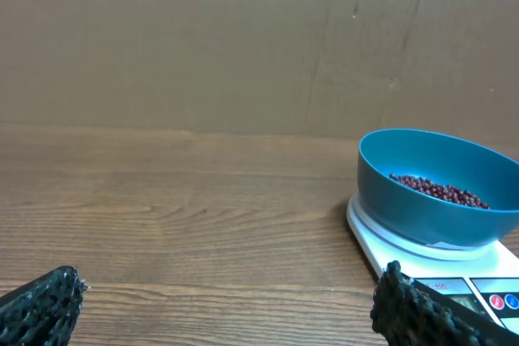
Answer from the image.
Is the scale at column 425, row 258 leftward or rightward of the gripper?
right

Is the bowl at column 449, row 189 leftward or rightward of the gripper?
right

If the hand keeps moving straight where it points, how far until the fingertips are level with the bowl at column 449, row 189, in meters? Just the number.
0.255

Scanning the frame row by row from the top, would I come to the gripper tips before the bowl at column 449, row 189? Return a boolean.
False

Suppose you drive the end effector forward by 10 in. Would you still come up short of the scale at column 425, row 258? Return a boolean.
False

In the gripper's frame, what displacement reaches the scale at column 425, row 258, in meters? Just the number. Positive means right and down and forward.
(0.191, 0.139, 0.170)

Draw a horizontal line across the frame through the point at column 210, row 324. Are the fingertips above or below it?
Above

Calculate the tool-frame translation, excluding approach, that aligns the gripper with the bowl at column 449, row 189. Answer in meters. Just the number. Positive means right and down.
(0.258, 0.108)

